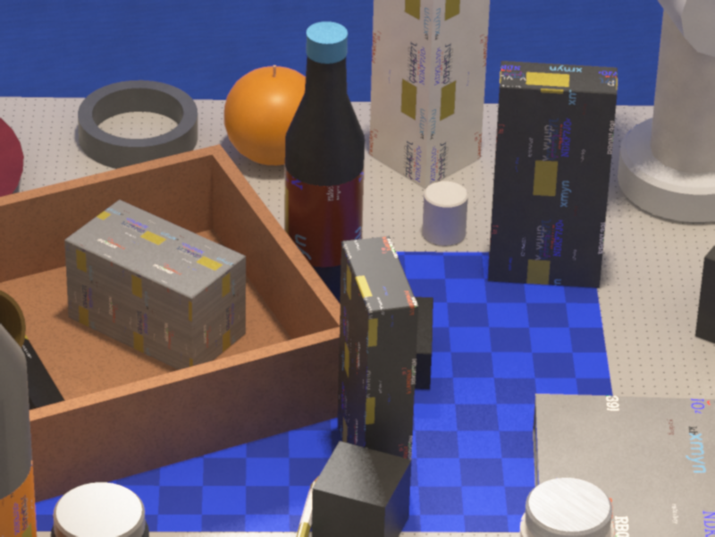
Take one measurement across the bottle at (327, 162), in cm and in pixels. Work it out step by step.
Actual span ≈ 5.9 cm
Edges: (285, 161), (364, 163)
Apparent span = √((364 − 285)² + (163 − 161)²) = 79 px
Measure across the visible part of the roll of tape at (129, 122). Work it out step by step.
Actual span ≈ 10.1 cm
Edges: (79, 134), (195, 107)
Apparent span = √((195 − 79)² + (134 − 107)²) = 119 px
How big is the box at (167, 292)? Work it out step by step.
Actual span ≈ 14.8 cm
Edges: (65, 247), (245, 327)
Apparent span = √((245 − 65)² + (327 − 247)²) = 197 px
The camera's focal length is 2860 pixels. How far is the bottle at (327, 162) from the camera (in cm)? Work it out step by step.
Distance = focal length × actual span / apparent span = 2860 × 5.9 / 79 = 213.6 cm
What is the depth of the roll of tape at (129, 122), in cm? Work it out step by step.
Distance = focal length × actual span / apparent span = 2860 × 10.1 / 119 = 242.7 cm
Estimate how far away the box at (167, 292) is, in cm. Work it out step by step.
Distance = focal length × actual span / apparent span = 2860 × 14.8 / 197 = 214.9 cm
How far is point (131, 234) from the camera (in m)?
2.148
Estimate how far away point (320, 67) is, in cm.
209.4
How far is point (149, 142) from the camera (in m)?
2.341
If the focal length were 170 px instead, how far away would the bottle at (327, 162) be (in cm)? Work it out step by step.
Distance = focal length × actual span / apparent span = 170 × 5.9 / 79 = 12.7 cm
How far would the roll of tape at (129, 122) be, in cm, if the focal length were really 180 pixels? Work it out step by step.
Distance = focal length × actual span / apparent span = 180 × 10.1 / 119 = 15.3 cm
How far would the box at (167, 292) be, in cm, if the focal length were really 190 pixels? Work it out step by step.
Distance = focal length × actual span / apparent span = 190 × 14.8 / 197 = 14.3 cm
